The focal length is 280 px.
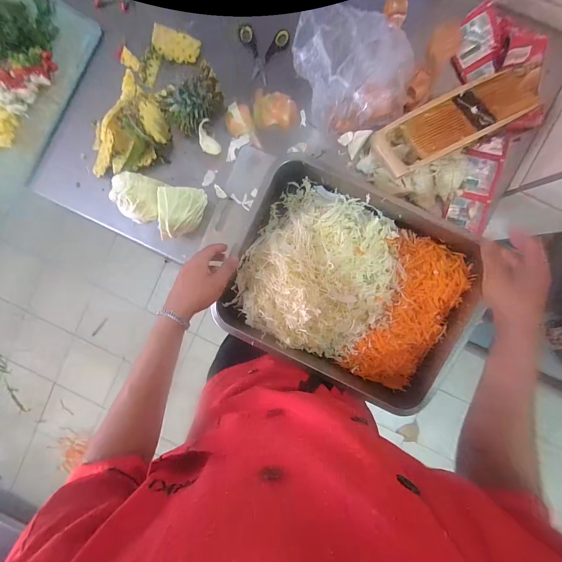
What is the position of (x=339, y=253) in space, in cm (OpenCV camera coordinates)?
(10.4, -4.9, 50.3)

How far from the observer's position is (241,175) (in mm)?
561

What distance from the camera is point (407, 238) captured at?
0.535 metres

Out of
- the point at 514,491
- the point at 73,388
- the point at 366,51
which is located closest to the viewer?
the point at 514,491

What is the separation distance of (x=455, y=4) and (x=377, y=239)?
1.516ft

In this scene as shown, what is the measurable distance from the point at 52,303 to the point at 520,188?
2.167 m

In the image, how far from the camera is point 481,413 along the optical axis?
39.3cm

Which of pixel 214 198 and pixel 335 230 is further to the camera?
pixel 214 198

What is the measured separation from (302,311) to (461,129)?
0.420 metres

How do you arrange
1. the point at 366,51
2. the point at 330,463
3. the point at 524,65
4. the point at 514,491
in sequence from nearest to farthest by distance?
the point at 330,463
the point at 514,491
the point at 366,51
the point at 524,65

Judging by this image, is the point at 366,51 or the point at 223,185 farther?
the point at 223,185

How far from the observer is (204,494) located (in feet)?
0.745

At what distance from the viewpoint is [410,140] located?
511 millimetres

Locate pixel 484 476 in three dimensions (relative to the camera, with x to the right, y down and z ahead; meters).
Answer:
(0.267, 0.257, 0.370)

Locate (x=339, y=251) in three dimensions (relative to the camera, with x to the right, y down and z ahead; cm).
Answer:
(10.4, -5.2, 50.2)

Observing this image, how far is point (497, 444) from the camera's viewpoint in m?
0.367

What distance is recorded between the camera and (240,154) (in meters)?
0.561

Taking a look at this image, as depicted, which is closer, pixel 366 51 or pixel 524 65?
pixel 366 51

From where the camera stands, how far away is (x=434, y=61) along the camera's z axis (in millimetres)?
488

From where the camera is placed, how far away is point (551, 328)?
2.587ft

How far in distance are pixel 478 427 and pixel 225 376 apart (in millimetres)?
427

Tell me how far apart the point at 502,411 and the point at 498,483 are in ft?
0.287

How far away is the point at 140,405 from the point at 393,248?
0.487m
